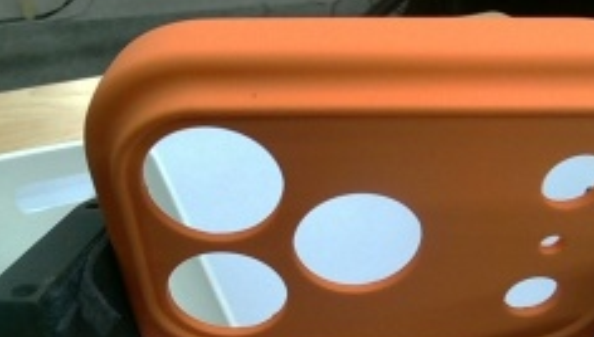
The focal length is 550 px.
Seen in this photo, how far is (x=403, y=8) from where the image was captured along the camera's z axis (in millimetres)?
1709

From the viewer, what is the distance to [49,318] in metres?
0.067

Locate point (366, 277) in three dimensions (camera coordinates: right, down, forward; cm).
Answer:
(4.8, 7.7, 37.6)

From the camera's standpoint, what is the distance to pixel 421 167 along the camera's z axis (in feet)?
0.229

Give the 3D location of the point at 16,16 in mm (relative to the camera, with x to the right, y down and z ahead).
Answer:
(-802, -433, 1599)

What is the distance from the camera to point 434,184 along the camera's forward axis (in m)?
0.071

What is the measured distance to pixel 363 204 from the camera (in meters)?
0.423

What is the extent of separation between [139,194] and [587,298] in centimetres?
6.9

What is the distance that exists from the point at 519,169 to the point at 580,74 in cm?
1.3

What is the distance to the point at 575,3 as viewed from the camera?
4.239ft

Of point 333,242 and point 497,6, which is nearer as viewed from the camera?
point 333,242

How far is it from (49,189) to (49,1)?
147.9cm

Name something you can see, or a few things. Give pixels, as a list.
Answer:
- orange phone case (378, 325)

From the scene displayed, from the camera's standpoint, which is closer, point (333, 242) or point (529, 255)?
point (529, 255)

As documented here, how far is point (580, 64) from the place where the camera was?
0.064 meters

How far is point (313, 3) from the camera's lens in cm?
194.9

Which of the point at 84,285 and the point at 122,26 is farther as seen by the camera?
the point at 122,26

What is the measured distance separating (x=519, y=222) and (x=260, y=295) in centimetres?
29.2
